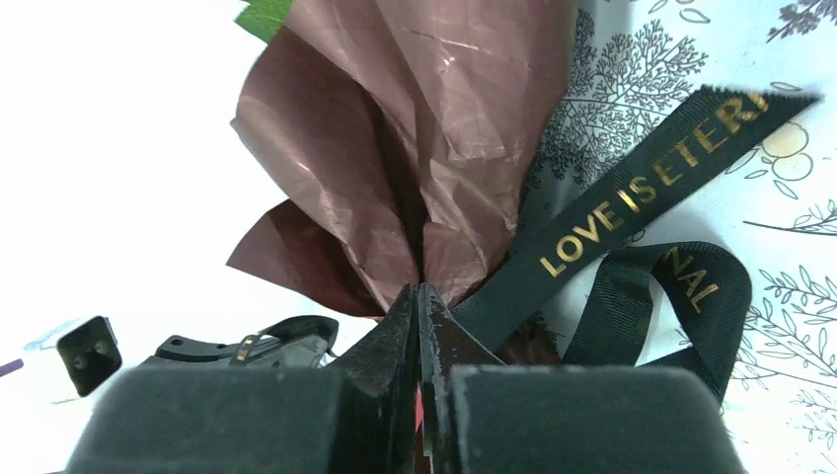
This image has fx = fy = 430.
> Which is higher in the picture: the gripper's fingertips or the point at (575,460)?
The gripper's fingertips.
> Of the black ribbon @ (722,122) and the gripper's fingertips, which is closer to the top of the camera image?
The black ribbon @ (722,122).
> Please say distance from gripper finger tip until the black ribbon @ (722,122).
About 107 mm.
